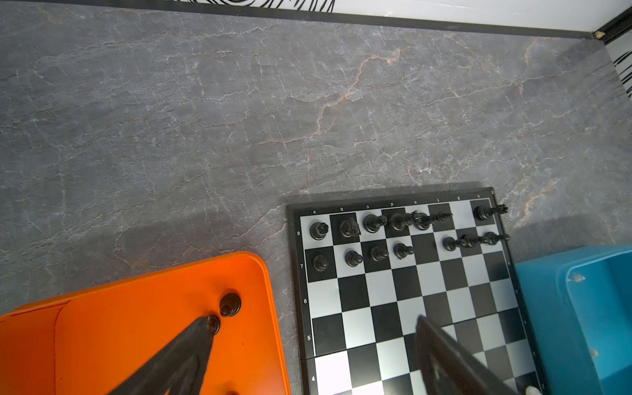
Query: Suppose you stand behind the camera facing the same way. Which shoulder, left or right, is the black chessmen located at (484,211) farther from?
Result: Left.
Query: If the gripper's lateral error is its position minus the black chessmen's, with rightward positive in the camera view, is that error negative or positive?
Result: Negative.
